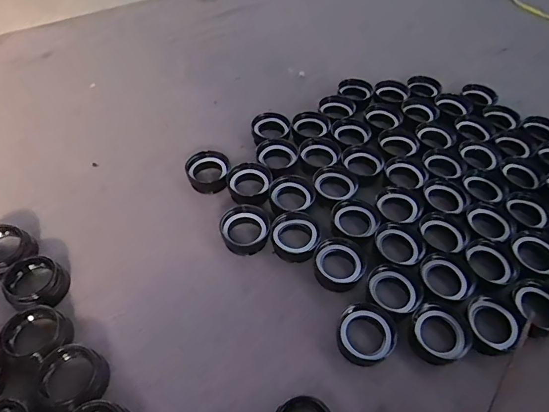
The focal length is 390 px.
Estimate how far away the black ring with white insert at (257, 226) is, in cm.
53.4
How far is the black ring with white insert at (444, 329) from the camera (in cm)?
45.1
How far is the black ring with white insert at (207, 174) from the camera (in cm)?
60.8
